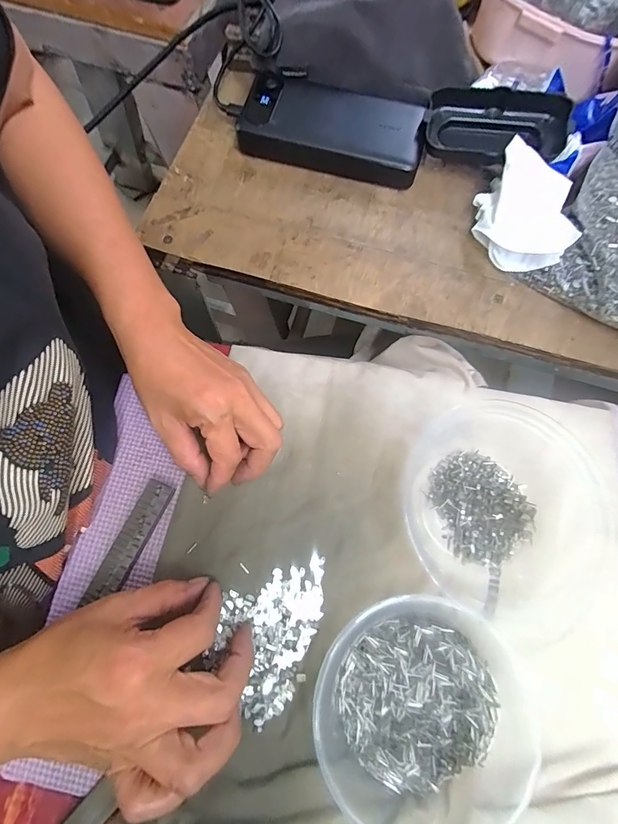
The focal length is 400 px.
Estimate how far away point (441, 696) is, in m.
0.22
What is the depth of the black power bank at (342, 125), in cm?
34.5
